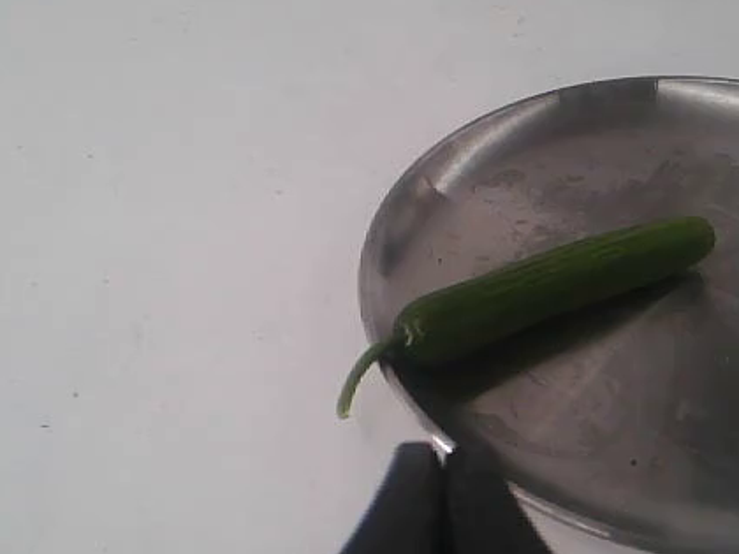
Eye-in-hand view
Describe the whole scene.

A green cucumber with a curved stem lies on a round, shiny metal plate. The plate rests on a pale, mostly plain surface and is partly cut off by the right side of the picture. Dark gripper tips show at the bottom edge.

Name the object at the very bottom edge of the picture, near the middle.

It is the dark tip of what appears to be the gripper holding or carrying the camera.

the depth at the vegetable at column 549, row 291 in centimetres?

~30.4 centimeters

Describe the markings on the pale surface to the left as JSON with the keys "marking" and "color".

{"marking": "small scattered specks", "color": "dark"}

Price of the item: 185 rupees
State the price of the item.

185 rupees

